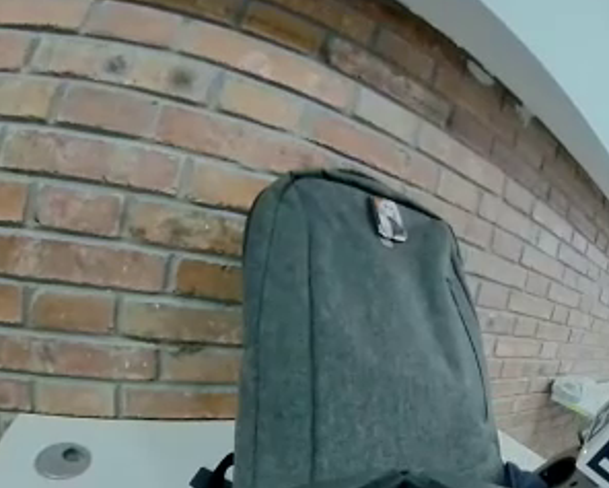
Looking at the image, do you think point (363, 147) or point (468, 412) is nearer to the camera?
point (468, 412)

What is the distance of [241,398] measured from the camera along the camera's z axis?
0.743 feet

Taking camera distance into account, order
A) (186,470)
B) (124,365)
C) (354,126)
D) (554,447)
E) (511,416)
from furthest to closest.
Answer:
(554,447), (511,416), (354,126), (124,365), (186,470)

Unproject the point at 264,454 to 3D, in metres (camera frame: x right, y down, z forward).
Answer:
(-0.035, 0.141, 0.187)

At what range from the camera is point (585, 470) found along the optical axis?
141 mm

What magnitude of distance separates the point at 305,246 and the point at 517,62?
0.475 m

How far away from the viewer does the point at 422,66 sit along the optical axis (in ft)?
1.600

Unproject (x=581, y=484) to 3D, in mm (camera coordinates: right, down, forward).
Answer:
(240, 210, 148)

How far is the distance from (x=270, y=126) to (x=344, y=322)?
29.2cm

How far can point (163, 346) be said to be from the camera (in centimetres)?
39.3

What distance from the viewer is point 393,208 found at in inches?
15.96

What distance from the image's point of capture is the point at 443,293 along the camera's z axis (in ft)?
1.033

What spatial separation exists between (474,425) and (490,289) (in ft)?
1.441

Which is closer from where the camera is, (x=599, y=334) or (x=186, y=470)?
(x=186, y=470)

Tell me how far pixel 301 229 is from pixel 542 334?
77.5cm

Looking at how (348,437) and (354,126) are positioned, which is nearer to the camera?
(348,437)

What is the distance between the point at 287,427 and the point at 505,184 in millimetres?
625

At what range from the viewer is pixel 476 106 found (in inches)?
20.78

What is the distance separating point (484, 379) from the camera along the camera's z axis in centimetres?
25.8

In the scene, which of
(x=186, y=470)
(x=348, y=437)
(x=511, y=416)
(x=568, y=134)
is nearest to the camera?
(x=348, y=437)

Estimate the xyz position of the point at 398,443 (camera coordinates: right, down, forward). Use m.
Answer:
(0.063, 0.147, 0.190)

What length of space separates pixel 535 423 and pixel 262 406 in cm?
103.2

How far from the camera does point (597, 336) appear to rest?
810 mm
